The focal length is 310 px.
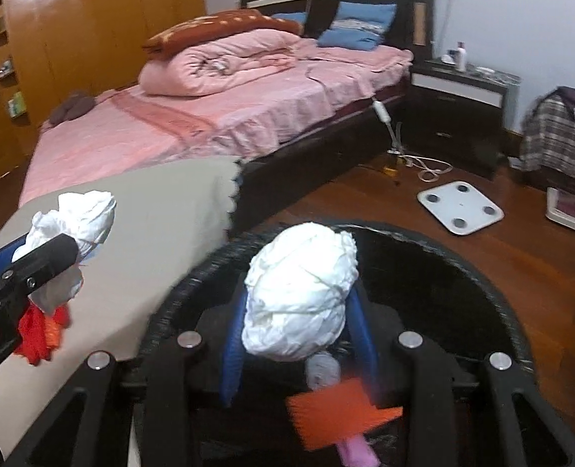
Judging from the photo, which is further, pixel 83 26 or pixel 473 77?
pixel 83 26

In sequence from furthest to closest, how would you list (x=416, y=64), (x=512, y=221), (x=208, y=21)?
(x=416, y=64), (x=208, y=21), (x=512, y=221)

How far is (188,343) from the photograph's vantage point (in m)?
0.08

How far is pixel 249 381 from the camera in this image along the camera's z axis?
0.32m

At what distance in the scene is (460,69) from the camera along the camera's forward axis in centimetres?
109.0

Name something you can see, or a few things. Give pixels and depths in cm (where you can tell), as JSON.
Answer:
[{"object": "orange scrap", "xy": [339, 411], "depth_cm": 27.5}, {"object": "black bin", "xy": [489, 281]}, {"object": "wooden floor", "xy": [549, 281], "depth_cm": 73.5}]

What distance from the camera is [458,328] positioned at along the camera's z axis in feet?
0.87

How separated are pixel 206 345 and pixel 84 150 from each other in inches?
45.83

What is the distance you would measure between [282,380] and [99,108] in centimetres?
187.3

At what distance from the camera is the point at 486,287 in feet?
0.80

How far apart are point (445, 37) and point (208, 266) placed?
1729 millimetres

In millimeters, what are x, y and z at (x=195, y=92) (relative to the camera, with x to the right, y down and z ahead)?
(-382, -568, 1123)

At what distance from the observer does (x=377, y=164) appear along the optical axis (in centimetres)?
142.0

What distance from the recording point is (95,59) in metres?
2.34

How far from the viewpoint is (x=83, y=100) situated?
1.53 meters

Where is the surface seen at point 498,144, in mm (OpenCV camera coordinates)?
(930, -374, 1080)

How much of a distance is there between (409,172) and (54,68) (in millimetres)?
3332

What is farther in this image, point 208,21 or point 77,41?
point 77,41
